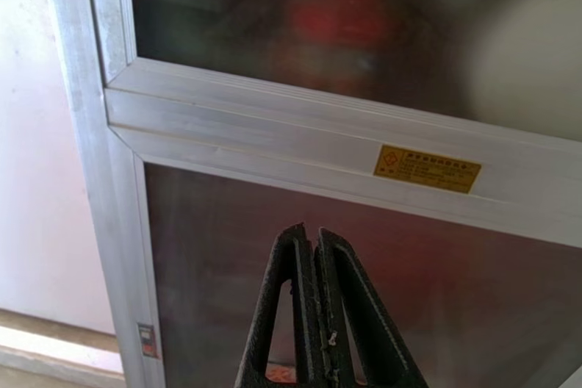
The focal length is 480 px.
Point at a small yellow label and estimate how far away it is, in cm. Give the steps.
Position in the image: (426, 169)
Opposite edges: (377, 159), (477, 180)
Size in the image = sqrt((477 - 377)^2 + (180 - 159)^2) = 102 px
Actual size ≈ 8.6 cm
Distance = focal length * actual size / size in the image = 480 * 8.6 / 102 = 40.5 cm
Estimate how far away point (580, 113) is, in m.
0.356
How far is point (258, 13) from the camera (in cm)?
35.7
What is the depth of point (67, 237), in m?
0.886
